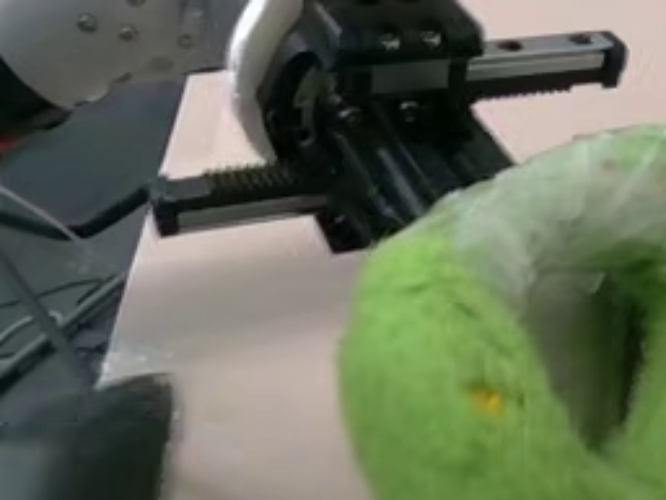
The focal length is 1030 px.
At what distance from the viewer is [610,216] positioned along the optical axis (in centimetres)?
13.3

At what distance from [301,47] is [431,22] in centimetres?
3.1

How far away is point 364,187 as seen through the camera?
238 mm

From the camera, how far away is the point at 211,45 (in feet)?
1.056

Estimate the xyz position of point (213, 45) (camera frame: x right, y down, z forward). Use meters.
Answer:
(-0.036, -0.063, 0.322)

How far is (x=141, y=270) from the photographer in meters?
0.462

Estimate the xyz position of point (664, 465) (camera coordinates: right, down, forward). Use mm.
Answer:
(38, 24, 113)

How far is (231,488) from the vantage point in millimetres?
340

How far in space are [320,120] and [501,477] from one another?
0.159 meters

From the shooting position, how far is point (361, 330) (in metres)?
0.119

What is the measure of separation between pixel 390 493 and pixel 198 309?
1.058ft

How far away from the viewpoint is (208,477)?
34.6 cm

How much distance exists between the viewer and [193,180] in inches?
10.00

